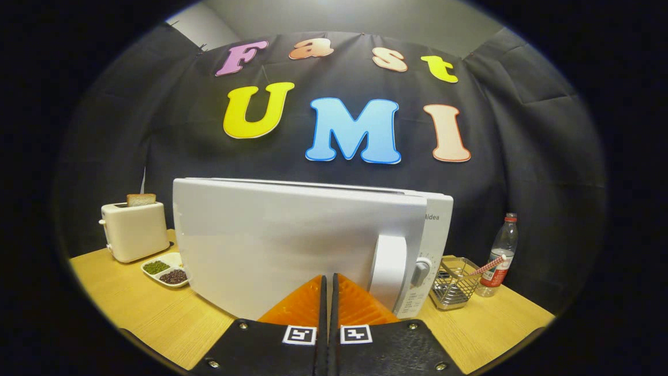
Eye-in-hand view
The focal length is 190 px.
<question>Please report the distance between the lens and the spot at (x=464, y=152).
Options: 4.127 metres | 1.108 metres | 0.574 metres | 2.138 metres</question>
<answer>0.574 metres</answer>
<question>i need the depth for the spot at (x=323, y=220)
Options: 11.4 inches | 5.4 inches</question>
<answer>5.4 inches</answer>
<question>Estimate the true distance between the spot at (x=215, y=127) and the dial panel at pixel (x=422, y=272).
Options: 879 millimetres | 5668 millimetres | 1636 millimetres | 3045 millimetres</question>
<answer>879 millimetres</answer>
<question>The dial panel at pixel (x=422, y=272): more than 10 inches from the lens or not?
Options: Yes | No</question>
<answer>No</answer>
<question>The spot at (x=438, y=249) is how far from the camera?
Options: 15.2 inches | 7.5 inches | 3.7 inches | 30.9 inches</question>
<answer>7.5 inches</answer>
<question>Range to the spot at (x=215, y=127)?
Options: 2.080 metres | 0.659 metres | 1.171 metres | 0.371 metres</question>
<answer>0.659 metres</answer>
